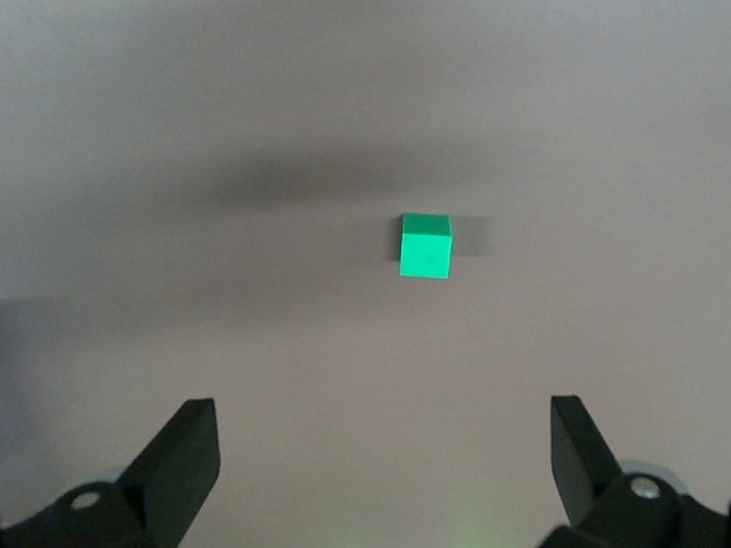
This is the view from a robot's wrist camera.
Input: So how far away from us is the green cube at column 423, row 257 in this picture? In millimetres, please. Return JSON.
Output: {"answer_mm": 412}
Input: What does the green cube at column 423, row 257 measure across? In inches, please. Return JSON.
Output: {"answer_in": 1.4}
